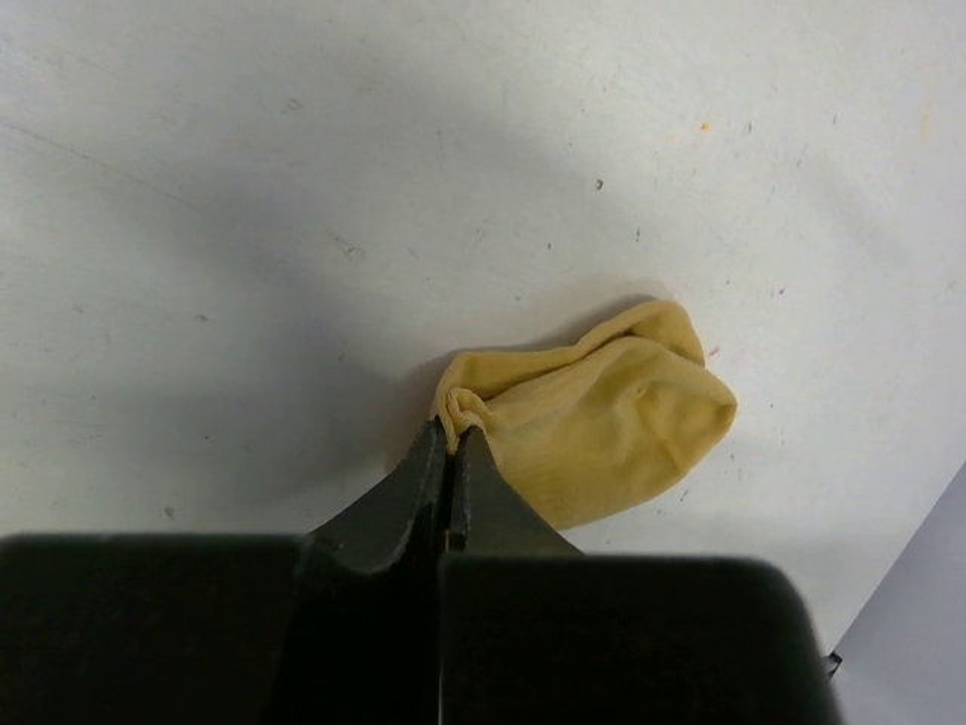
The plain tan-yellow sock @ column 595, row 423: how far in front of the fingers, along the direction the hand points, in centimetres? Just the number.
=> 3.1
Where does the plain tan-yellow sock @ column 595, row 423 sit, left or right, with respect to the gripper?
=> right
